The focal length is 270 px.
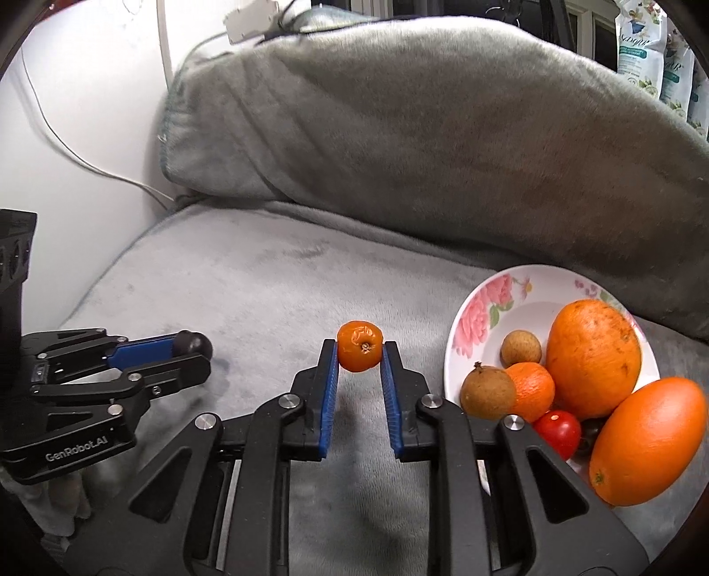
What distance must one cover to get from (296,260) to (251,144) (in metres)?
0.14

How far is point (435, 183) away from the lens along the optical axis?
18.9 centimetres

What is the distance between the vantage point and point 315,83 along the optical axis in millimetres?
173

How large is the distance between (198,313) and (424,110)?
232mm

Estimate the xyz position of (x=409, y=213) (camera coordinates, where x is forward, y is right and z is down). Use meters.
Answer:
(0.224, 0.045, -0.056)

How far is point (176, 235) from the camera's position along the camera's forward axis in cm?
28.2

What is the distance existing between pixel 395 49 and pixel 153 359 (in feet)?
0.84

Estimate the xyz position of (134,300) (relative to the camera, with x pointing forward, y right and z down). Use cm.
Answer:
(20.9, -22.7, 2.2)

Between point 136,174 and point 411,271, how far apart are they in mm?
373

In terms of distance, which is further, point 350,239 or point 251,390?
point 350,239

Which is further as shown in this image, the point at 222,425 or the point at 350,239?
the point at 350,239

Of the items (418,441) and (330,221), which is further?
(330,221)

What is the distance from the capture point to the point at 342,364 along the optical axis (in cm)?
11.7

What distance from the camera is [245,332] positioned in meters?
0.19

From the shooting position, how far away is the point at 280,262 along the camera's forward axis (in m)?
0.23

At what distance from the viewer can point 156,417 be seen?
133 mm

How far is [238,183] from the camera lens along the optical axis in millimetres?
286

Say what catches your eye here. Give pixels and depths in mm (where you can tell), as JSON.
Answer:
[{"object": "red tomato", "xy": [558, 431], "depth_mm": 92}, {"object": "small wrinkled orange", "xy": [359, 353], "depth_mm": 113}, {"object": "thin cable", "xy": [66, 146]}, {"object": "floral plate", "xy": [488, 306], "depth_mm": 161}]
